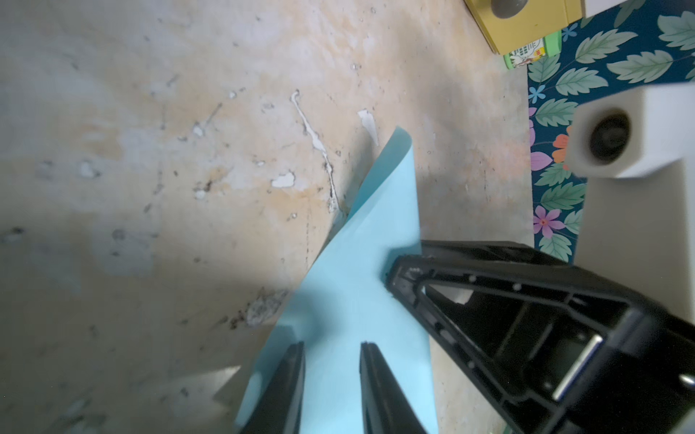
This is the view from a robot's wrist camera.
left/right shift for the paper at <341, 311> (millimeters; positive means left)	-2
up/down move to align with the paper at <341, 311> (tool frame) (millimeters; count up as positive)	4
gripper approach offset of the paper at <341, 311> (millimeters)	17
